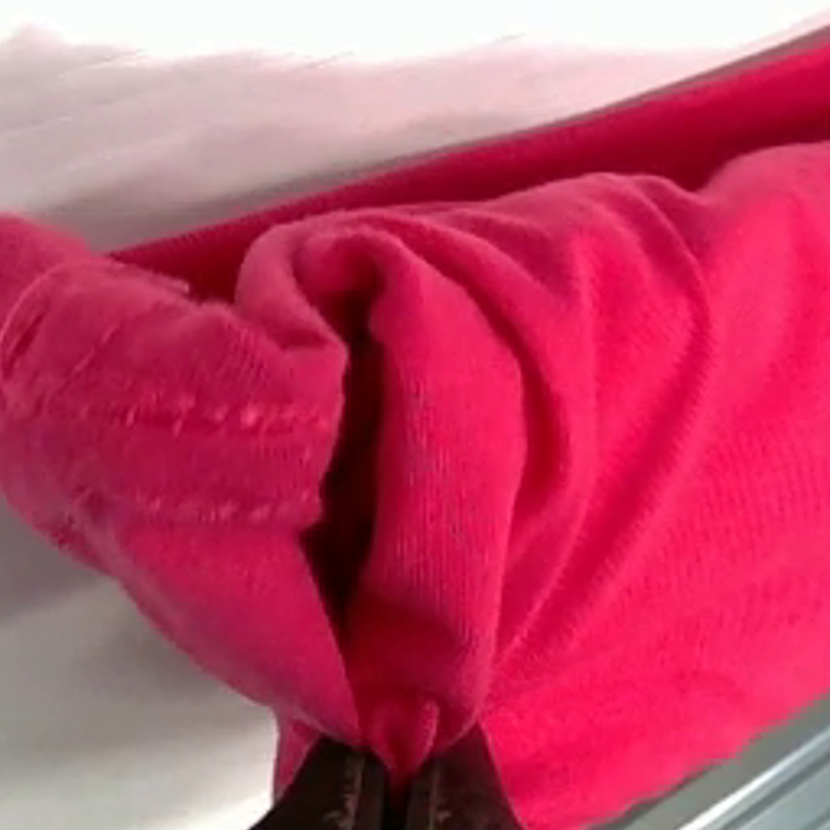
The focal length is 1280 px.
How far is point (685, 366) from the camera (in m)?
0.14
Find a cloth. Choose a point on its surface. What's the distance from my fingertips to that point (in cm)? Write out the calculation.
Where the fingertips would meet: at (408, 733), depth ≈ 14.9 cm
Cloth: at (574, 437), depth ≈ 12.7 cm
Ahead = object depth - fingertip depth = 12.7 - 14.9 = -2.2 cm
Right of the fingertips ≈ 1.7 cm
Down from the fingertips ≈ -3.2 cm
Distance = sqrt(ahead^2 + right^2 + down^2) = sqrt((-2.2)^2 + 1.7^2 + (-3.2)^2) = 4.2 cm
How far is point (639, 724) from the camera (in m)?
0.17
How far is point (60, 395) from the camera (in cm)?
10.9
